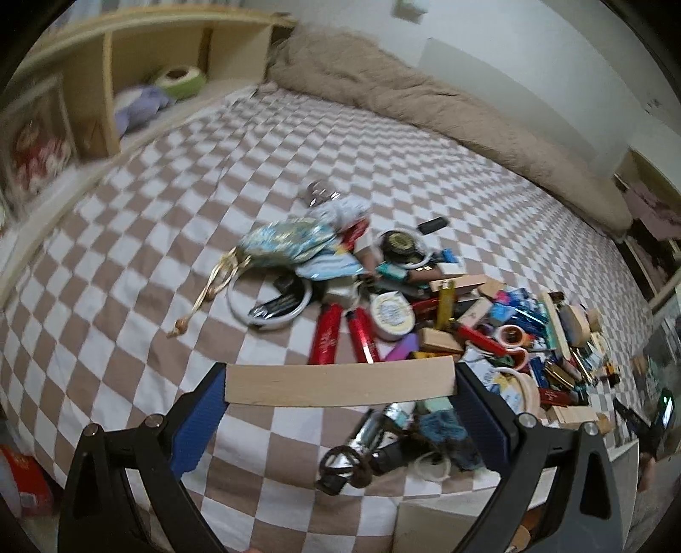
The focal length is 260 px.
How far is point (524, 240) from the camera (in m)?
0.49
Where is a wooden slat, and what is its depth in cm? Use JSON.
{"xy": [419, 379], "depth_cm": 10.1}
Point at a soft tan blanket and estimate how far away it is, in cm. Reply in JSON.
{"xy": [351, 75], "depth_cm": 67.8}
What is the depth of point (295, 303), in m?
0.25
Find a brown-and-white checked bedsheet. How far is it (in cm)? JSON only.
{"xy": [126, 263], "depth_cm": 21.5}
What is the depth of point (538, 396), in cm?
23.6
